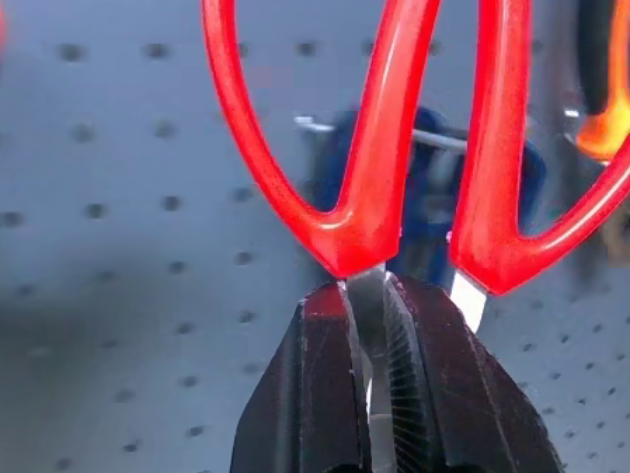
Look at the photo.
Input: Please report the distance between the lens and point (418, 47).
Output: Approximately 3.6 inches.
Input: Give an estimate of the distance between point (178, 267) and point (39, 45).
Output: About 3.4 inches, straight-line.
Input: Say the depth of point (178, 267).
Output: 8.1 inches from the camera.
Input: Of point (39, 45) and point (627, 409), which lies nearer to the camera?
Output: Should be point (39, 45).
